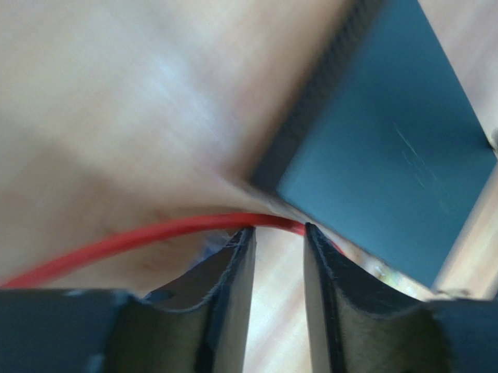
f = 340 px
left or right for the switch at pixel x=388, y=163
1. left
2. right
2
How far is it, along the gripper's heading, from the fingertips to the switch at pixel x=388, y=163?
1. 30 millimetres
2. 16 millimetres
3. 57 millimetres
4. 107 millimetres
1
